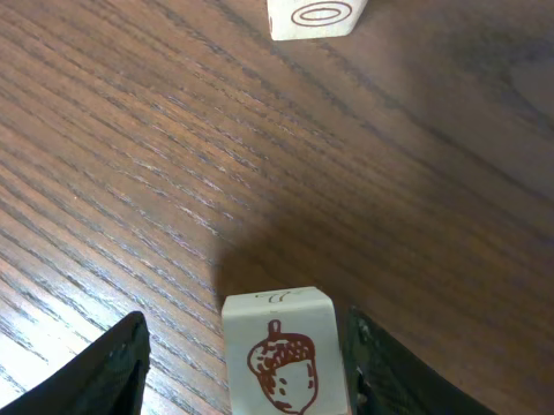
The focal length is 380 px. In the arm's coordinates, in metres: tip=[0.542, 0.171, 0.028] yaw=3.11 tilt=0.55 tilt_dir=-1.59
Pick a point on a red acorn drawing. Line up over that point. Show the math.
Red acorn drawing: at (282, 364)
Spot straight below the gripper: (238, 340)
Error right in the image ≈ 0.011 m
Error up in the image ≈ -0.007 m
Image right, in the arm's axes = (cos(yaw), sin(yaw)) = (cos(3.11), sin(3.11)) = (-1.000, 0.032)
Image up, in the arm's axes = (-sin(yaw), cos(yaw)) = (-0.032, -1.000)
Move = error right * image right + error up * image up = 0.011 * (-1.000, 0.032) + (-0.007) * (-0.032, -1.000) = (-0.011, 0.007) m
New position = tip + move = (0.542, 0.171) + (-0.011, 0.007) = (0.531, 0.178) m
Distance to move = sqrt((-0.011)^2 + 0.007^2) = 0.013 m
Lined up before moving (within 0.02 m)? 0.013 < 0.02, so yes
